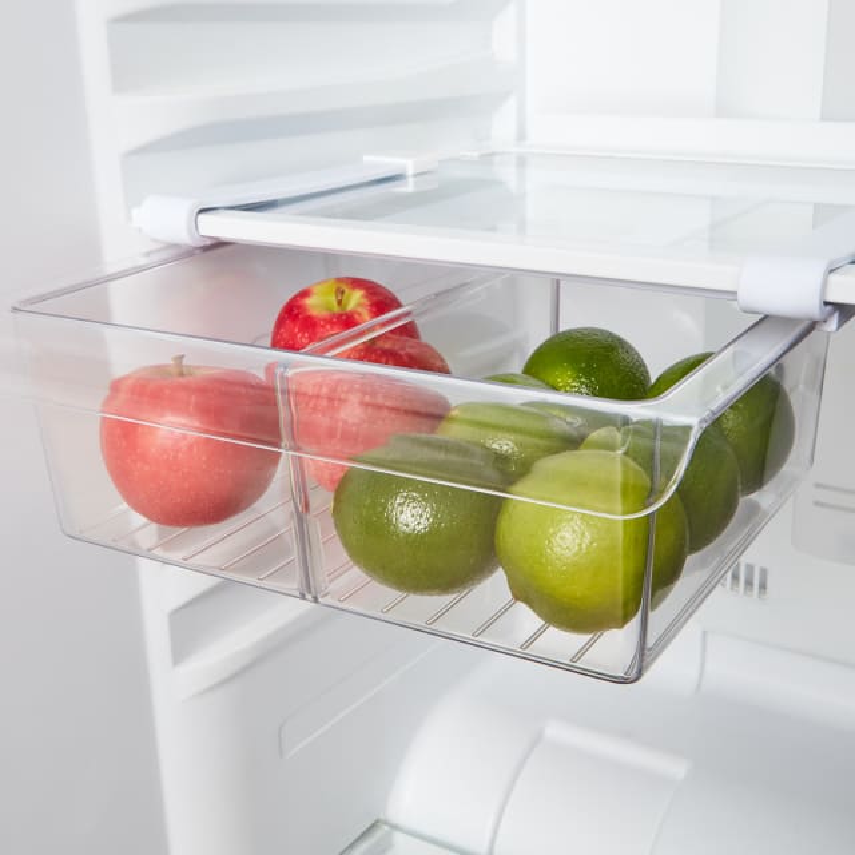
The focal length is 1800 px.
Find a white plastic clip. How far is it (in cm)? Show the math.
Position in the image: (262, 191)
Opposite edges: (134, 223), (433, 162)
Size in pixels = sqrt((433 - 134)**2 + (223 - 162)**2) = 305 px
Real size ~ 13.8 cm
Distance = focal length * real size / size in pixels = 1800 * 13.8 / 305 = 81.4 cm
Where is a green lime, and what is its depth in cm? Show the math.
Position in the image: (585, 543)
Opposite edges: (496, 527), (686, 555)
Size in pixels = sqrt((686 - 496)**2 + (555 - 527)**2) = 192 px
Real size ~ 6.8 cm
Distance = focal length * real size / size in pixels = 1800 * 6.8 / 192 = 63.8 cm
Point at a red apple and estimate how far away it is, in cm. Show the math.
Position in the image: (181, 446)
Opposite edges: (100, 437), (278, 445)
Size in pixels = sqrt((278 - 100)**2 + (445 - 437)**2) = 178 px
Real size ~ 7.0 cm
Distance = focal length * real size / size in pixels = 1800 * 7.0 / 178 = 70.8 cm
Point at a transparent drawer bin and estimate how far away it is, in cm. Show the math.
Position in the image: (424, 446)
Opposite edges: (36, 400), (791, 486)
Size in pixels = sqrt((791 - 36)**2 + (486 - 400)**2) = 760 px
Real size ~ 29.0 cm
Distance = focal length * real size / size in pixels = 1800 * 29.0 / 760 = 68.7 cm
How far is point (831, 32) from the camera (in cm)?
92.1
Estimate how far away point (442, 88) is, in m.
0.96
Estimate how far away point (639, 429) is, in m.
0.61
